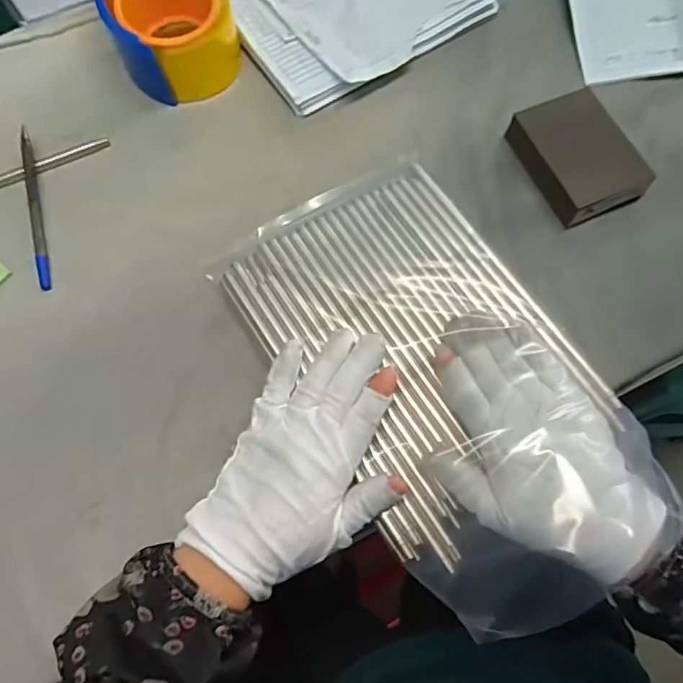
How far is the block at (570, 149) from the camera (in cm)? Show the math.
Edge pixels: (543, 103), (614, 210)
Actual size across the view ≈ 10.0 cm
Apparent size = √((614 - 543)² + (210 - 103)²) = 128 px
Focal length ≈ 500 px
Depth = focal length · actual size / apparent size = 500 · 10.0 / 128 = 39.1 cm
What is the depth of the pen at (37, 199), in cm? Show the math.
Edge pixels: (25, 127), (47, 292)
Actual size across the view ≈ 12.7 cm
Apparent size = √((47 - 25)² + (292 - 127)²) = 166 px
Depth = focal length · actual size / apparent size = 500 · 12.7 / 166 = 38.3 cm
